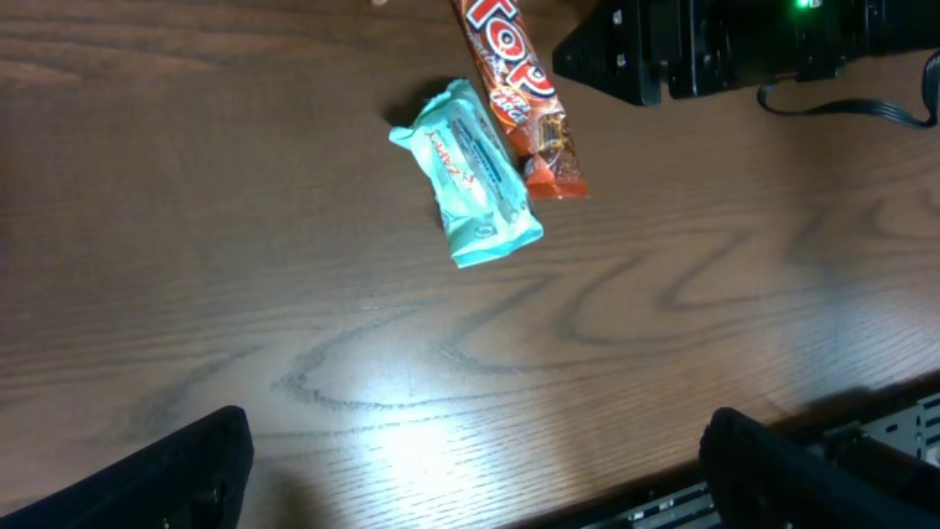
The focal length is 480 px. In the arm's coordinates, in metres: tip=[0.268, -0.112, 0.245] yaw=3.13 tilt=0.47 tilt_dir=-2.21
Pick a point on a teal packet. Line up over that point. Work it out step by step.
Teal packet: at (451, 140)
Spot straight below the gripper: (370, 283)
Offset right in the picture ≈ 0.048 m
Offset up in the picture ≈ 0.096 m
Picture right, in the arm's axes = (cos(yaw), sin(yaw)) = (cos(3.13), sin(3.13)) = (-1.000, 0.012)
Picture up, in the arm's axes = (-sin(yaw), cos(yaw)) = (-0.012, -1.000)
Move = offset right × picture right + offset up × picture up = 0.048 × (-1.000, 0.012) + 0.096 × (-0.012, -1.000) = (-0.049, -0.095) m
Goal = tip + move = (0.268, -0.112) + (-0.049, -0.095) = (0.219, -0.207) m
Length of the move = √((-0.049)² + (-0.095)²) = 0.107 m
Lined up before moving (within 0.02 m)? 0.107 ≥ 0.02, so no
